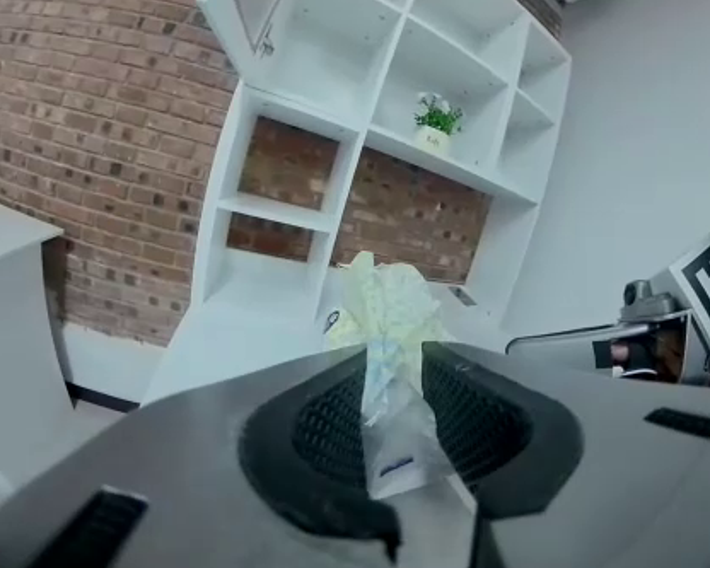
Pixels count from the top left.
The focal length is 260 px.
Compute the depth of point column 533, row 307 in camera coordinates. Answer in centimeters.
107.8 centimeters.
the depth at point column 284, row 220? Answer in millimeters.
564 millimeters.
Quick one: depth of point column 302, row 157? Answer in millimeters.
793 millimeters.
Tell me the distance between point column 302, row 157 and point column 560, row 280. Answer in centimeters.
119.8 centimeters.
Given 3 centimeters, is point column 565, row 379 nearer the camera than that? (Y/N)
N.
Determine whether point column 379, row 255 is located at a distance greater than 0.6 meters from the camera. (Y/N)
Y.
